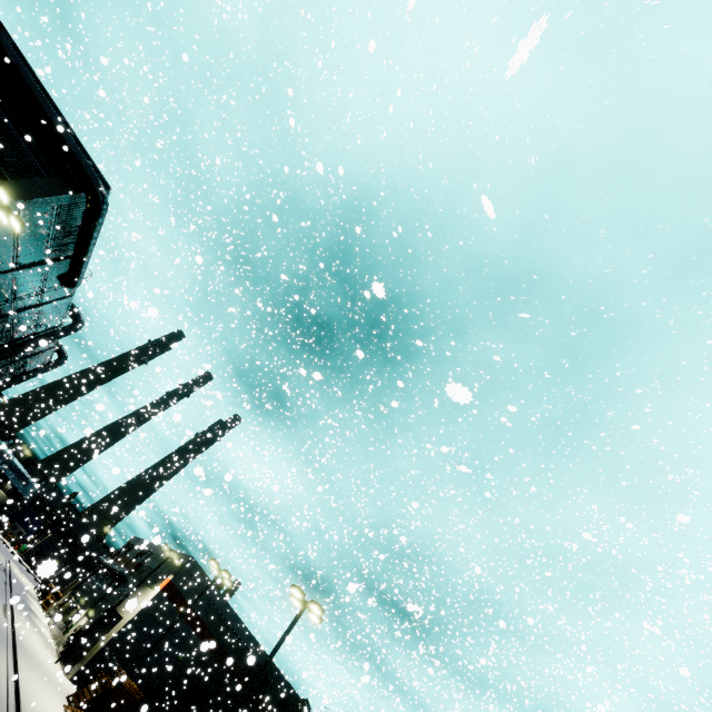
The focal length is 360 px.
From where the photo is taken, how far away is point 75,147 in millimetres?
18266

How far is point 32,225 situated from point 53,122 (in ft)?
18.4

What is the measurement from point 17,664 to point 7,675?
1814 mm

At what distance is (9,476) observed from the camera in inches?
2849

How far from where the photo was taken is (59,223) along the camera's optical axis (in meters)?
20.7

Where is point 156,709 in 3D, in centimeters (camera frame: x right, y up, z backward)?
(-1687, -2984, -3008)

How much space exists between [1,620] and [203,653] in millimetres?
16484

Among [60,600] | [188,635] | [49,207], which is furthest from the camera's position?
[60,600]

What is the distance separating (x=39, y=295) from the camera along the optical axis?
27875 mm

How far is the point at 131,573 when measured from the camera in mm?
39438

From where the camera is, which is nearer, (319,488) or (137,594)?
(319,488)

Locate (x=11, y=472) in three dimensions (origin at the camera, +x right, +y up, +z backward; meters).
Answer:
(-71.51, -24.15, -73.94)

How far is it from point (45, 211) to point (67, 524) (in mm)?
82998

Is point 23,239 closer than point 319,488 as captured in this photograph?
No

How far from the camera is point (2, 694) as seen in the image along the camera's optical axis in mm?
15828

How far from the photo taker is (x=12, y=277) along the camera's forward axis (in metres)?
23.0

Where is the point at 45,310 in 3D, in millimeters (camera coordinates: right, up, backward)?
(-27295, 3955, -31250)

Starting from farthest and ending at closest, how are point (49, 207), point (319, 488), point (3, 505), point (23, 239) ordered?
point (3, 505), point (23, 239), point (49, 207), point (319, 488)

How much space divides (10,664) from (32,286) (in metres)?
23.5

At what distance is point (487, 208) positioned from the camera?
5.55ft

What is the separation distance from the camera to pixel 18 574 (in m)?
45.2

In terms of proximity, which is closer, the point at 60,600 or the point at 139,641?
the point at 139,641

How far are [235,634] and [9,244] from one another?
3823cm
